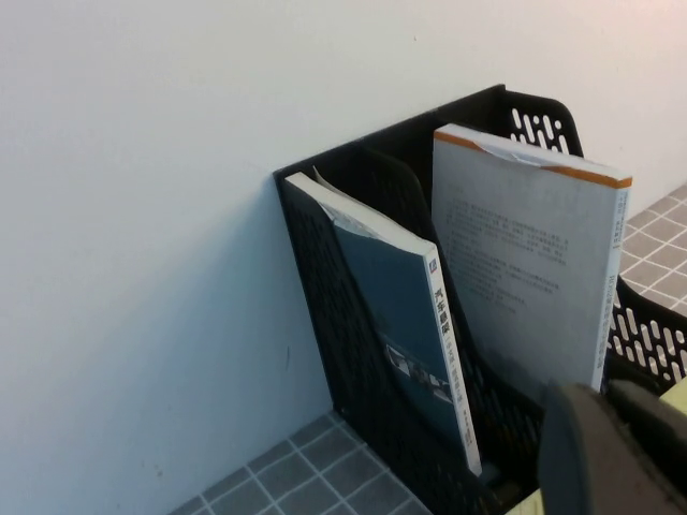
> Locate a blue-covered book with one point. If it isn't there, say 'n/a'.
(413,343)
